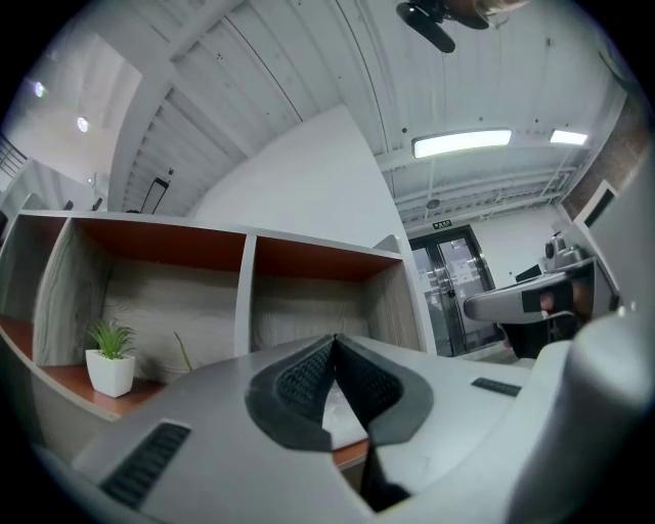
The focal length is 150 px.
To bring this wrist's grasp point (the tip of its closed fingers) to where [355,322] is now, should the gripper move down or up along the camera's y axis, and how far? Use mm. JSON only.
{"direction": "down", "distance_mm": 83}

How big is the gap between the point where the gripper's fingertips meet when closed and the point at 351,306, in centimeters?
23.3

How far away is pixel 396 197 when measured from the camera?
213.5 centimetres

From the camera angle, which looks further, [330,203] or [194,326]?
[330,203]

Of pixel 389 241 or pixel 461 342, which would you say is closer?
pixel 389 241

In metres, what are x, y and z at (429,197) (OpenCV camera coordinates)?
(1.374, -0.877, 1.824)

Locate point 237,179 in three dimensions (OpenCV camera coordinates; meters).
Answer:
(-0.838, -0.745, 1.204)

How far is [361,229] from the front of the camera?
0.49m

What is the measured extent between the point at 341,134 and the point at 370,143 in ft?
2.89

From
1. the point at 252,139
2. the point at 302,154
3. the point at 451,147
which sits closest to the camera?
the point at 302,154

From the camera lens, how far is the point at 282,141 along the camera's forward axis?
111.5 centimetres

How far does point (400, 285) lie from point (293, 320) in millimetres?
208

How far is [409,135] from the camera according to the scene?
127.9 cm

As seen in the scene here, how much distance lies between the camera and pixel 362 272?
0.31 meters

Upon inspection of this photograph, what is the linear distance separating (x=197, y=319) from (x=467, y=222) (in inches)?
152.15

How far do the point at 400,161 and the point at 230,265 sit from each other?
1.83 metres

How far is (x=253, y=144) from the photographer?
3.909 ft

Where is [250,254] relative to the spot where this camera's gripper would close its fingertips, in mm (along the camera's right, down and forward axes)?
(-93, -60, 45)

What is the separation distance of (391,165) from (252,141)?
144.2 centimetres

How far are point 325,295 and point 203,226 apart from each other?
0.814 feet

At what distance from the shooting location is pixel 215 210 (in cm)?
117.1

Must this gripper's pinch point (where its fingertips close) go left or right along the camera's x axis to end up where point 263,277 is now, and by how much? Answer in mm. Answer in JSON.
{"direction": "left", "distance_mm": 132}

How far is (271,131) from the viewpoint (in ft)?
3.95

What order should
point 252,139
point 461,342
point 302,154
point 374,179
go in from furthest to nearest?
point 461,342
point 252,139
point 302,154
point 374,179

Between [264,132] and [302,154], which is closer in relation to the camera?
[302,154]

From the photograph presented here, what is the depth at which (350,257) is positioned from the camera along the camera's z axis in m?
0.24

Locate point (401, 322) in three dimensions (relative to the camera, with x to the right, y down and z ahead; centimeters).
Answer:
(13.1, 11.3, 25.5)
